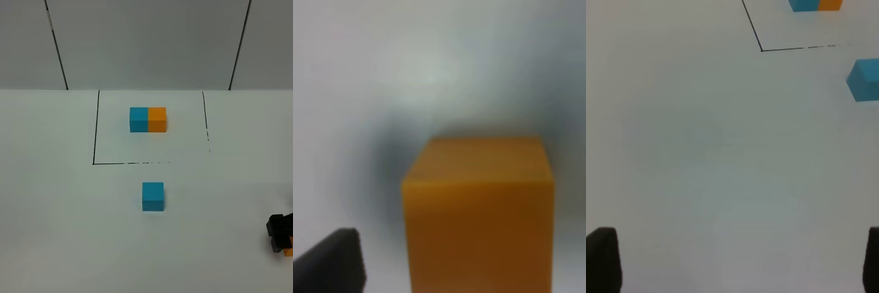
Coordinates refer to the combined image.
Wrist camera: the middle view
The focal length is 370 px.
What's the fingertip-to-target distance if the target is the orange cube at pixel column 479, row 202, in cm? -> The orange cube at pixel column 479, row 202 is 1.7 cm away.
